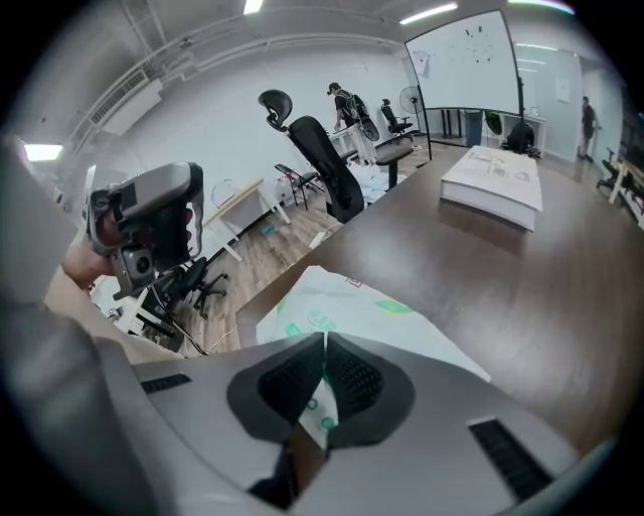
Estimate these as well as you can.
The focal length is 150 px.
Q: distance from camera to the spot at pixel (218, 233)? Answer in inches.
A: It's roughly 100.3 in from the lens.
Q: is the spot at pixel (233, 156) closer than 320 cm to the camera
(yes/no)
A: yes
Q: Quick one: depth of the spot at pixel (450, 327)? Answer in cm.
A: Roughly 11.5 cm.
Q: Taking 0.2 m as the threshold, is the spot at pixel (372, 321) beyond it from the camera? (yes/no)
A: no
